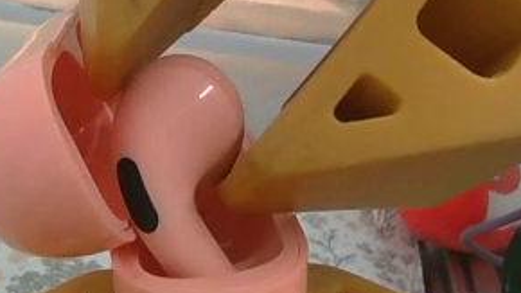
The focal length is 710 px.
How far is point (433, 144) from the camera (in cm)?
6.8
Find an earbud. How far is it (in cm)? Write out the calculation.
Location: (180, 110)
Opposite edges: (178, 56), (178, 275)
Size in pixels = 275 - 56 = 219 px
True size ≈ 2.3 cm
Distance = focal length * true size / size in pixels = 710 * 2.3 / 219 = 7.5 cm
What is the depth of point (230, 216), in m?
0.078
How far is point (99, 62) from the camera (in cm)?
7.5
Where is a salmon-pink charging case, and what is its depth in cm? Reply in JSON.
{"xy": [36, 162], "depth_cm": 6.5}
